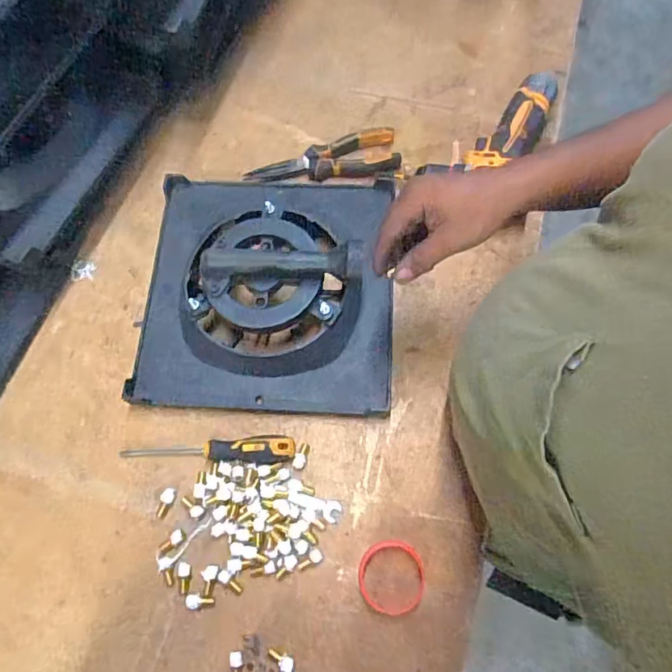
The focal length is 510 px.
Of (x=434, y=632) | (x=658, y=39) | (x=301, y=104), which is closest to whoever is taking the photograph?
(x=434, y=632)

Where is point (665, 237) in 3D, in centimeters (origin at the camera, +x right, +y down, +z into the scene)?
(16.1, -4.8, 24.7)

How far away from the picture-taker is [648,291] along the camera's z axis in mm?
247

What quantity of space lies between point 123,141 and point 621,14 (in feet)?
5.442

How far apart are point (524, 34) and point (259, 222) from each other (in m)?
0.507

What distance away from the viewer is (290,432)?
577 millimetres

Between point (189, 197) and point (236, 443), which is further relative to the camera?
point (189, 197)

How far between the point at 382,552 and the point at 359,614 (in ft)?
0.206

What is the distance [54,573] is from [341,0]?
0.891 metres

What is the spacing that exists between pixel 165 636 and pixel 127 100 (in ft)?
2.066

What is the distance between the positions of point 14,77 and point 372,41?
49.7 centimetres

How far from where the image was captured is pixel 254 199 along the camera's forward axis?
2.181 feet

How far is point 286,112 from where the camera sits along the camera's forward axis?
73.1cm

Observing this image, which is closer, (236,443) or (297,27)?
(236,443)

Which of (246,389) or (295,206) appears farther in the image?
(295,206)

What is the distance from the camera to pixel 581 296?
301mm

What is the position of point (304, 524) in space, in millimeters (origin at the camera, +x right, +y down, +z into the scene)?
(-34, 198, 534)

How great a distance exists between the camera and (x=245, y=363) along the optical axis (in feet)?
1.943

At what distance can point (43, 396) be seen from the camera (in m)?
0.612

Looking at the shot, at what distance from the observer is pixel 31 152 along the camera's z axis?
0.572 meters

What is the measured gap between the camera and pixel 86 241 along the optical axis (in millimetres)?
652

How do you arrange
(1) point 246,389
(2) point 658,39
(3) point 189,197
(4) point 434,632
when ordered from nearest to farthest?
(4) point 434,632 → (1) point 246,389 → (3) point 189,197 → (2) point 658,39

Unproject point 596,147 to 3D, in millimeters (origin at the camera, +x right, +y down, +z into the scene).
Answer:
(209, -151, 406)
